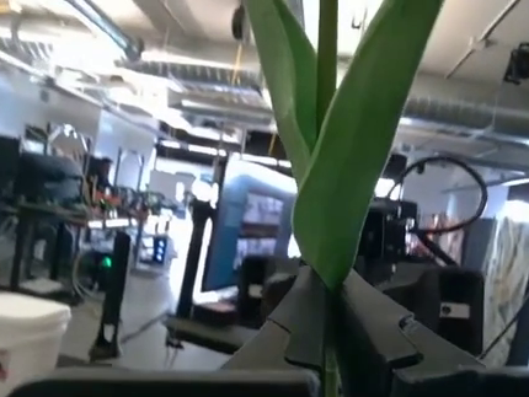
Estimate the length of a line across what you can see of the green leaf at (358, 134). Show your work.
Physical size ≈ 1.5 cm
Opposite edges: (323, 123), (390, 145)
Size in pixels = √((390 - 323)² + (145 - 123)²) = 71 px
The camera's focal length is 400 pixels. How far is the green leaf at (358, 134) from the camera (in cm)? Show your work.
Distance = focal length × physical size / size in pixels = 400 × 1.5 / 71 = 8.5 cm
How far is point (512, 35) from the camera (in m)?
3.29
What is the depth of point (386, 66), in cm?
7.9
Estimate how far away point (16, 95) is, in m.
4.88
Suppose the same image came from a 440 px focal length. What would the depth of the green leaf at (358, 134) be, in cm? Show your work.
Distance = focal length × physical size / size in pixels = 440 × 1.5 / 71 = 9.3 cm
